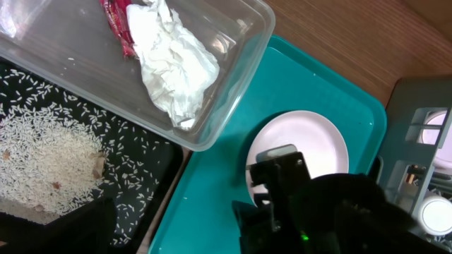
### What lateral offset do the fingertips have to make up to be aligned with the red wrapper? [millimetres]
left: 133 mm

### What lateral offset do the fingertips have to make up to be aligned with the teal tray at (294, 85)? [millimetres]
right: 112 mm

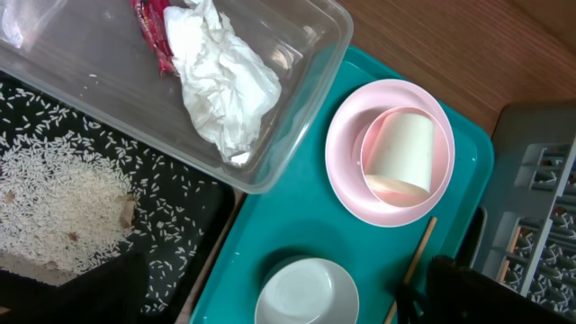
### What lateral offset do the fingertips have to make up to be aligned with the red wrapper? [millimetres]
left: 135 mm

### What lateral offset do the fingertips have to make up to be aligned with the pink dish at (384, 94)? [millimetres]
right: 123 mm

